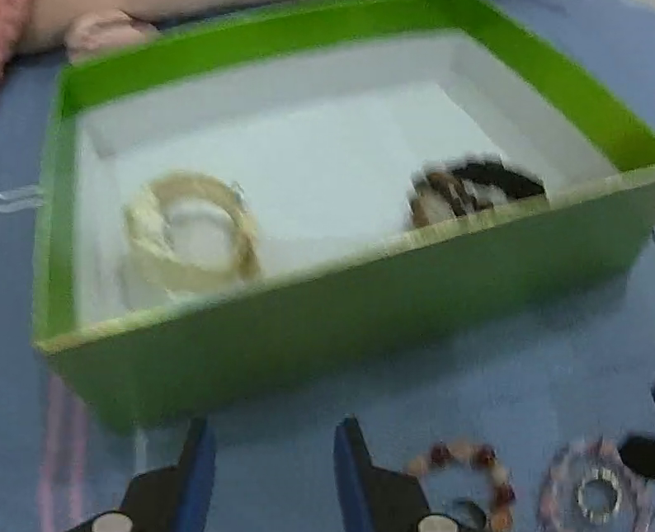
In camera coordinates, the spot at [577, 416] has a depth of 19.3 cm.
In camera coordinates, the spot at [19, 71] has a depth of 41.6 cm.
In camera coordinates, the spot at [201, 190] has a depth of 25.9 cm.
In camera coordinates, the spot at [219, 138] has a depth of 31.6 cm.
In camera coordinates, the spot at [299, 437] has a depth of 19.2 cm.
